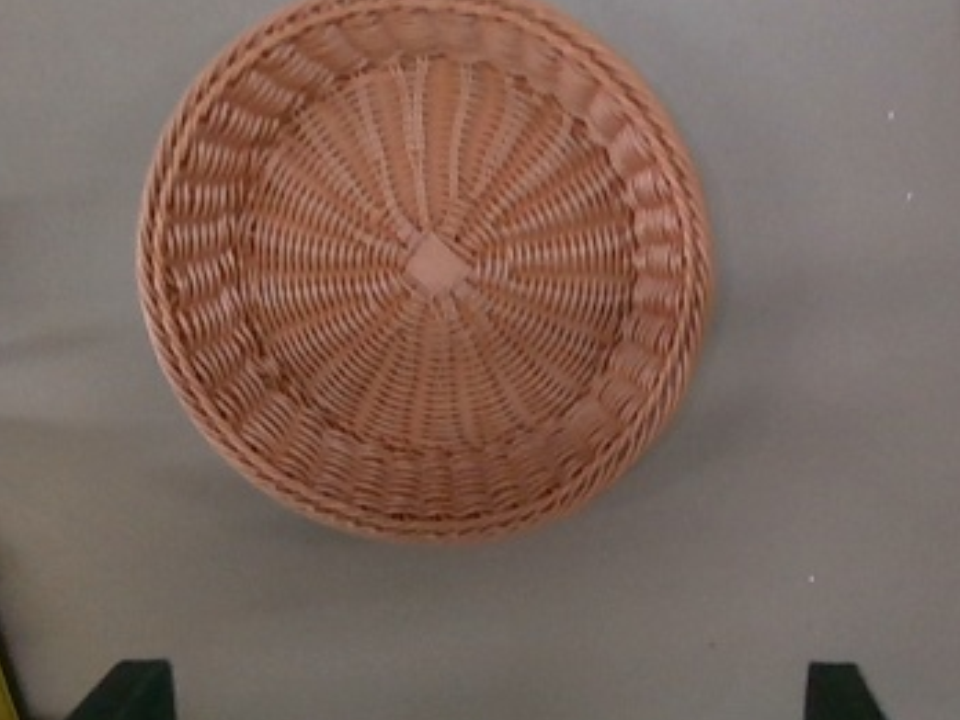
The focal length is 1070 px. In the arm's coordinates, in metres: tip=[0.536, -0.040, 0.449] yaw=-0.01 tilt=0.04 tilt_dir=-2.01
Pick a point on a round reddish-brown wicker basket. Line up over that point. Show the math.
Round reddish-brown wicker basket: pixel (426, 246)
Going straight down, the gripper lands at: (564, 273)
Offset right in the picture ≈ -0.075 m
Offset up in the picture ≈ 0.016 m
Picture right, in the arm's axes = (cos(yaw), sin(yaw)) = (cos(-0.01), sin(-0.01)) = (1.000, -0.010)
Picture up, in the arm's axes = (-sin(yaw), cos(yaw)) = (0.010, 1.000)
Move = offset right * picture right + offset up * picture up = -0.075 * (1.000, -0.010) + 0.016 * (0.010, 1.000) = (-0.075, 0.017) m
New position = tip + move = (0.536, -0.040) + (-0.075, 0.017) = (0.461, -0.023) m
Distance to move = sqrt((-0.075)^2 + 0.017^2) = 0.077 m
Already lined up (within 0.02 m)? 0.077 >= 0.02, so no
